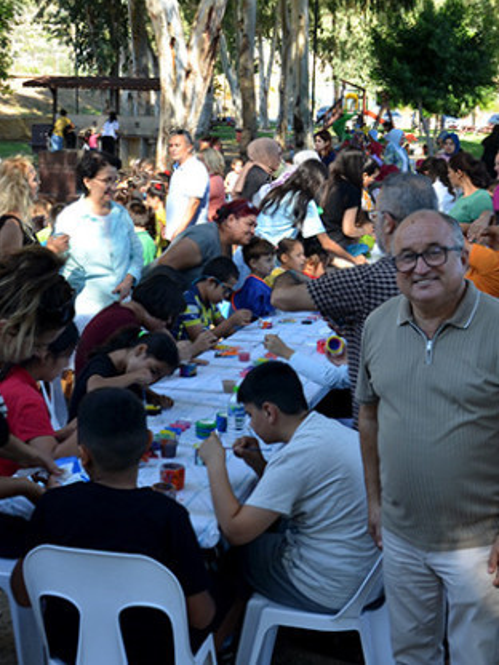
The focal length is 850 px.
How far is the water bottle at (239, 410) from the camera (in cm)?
407.0
